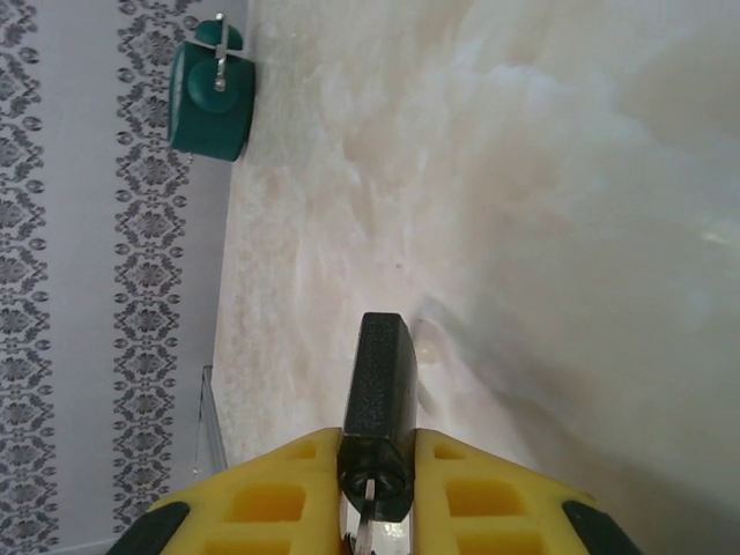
the black padlock near (384, 383)–the spot at pixel (165, 245) distance (cm) = 50.0
the spot at pixel (670, 386)–the spot at pixel (510, 353) distance (cm) = 3.5
the spot at pixel (237, 94)–the spot at pixel (575, 195) distance (cm) = 31.6
the spot at pixel (310, 83)–the spot at pixel (121, 335) distance (cm) = 43.3
depth reading for the black padlock near (384, 383) (cm) = 8.0
the spot at pixel (310, 83) camera distance (cm) = 23.4
camera range to the spot at pixel (510, 353) (cm) = 10.2
